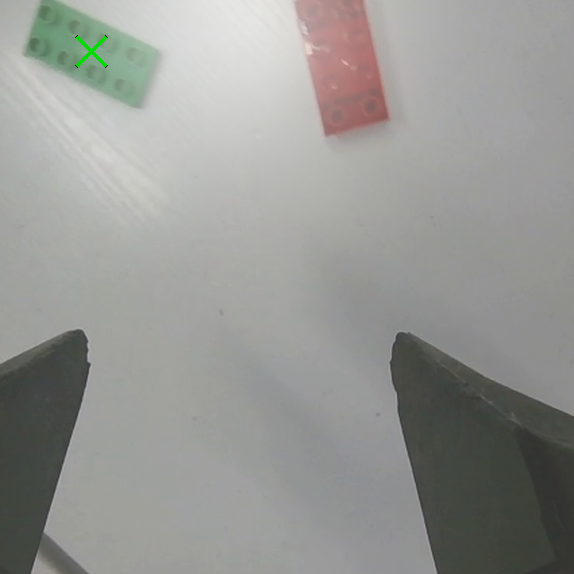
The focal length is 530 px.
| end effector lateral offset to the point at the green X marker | left: 3 inches |
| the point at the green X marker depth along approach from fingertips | 7 inches |
